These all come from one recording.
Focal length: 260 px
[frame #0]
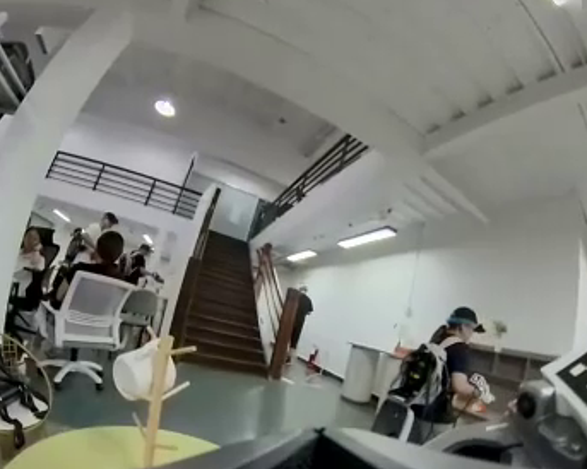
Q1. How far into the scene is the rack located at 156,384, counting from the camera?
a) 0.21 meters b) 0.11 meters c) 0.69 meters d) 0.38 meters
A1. d) 0.38 meters

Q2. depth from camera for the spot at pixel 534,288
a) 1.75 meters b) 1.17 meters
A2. a) 1.75 meters

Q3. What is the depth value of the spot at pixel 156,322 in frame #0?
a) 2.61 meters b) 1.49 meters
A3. a) 2.61 meters

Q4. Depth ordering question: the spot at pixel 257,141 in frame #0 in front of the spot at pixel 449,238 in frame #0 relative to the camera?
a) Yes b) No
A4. b) No

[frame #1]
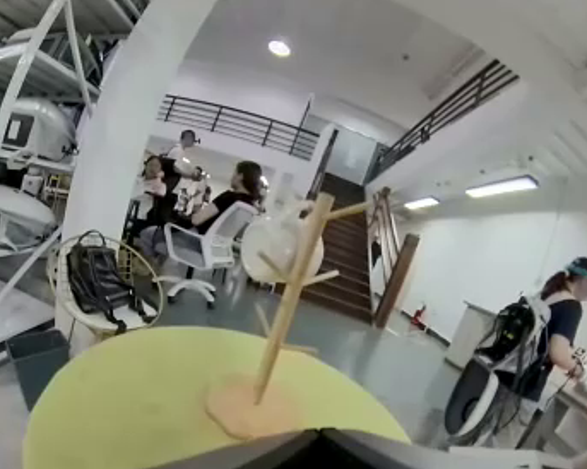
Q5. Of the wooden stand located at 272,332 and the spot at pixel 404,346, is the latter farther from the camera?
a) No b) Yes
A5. b) Yes

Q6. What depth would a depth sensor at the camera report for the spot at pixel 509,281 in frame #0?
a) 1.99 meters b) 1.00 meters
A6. a) 1.99 meters

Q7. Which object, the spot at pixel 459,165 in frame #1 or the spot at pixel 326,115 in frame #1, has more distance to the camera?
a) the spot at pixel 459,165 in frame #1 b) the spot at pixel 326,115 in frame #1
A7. b) the spot at pixel 326,115 in frame #1

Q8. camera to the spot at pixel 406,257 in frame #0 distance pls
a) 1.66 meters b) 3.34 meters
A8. b) 3.34 meters

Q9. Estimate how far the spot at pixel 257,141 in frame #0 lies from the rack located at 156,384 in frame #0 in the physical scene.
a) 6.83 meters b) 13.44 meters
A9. a) 6.83 meters

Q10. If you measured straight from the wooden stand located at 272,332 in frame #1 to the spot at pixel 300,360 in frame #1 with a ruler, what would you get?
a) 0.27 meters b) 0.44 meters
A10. a) 0.27 meters

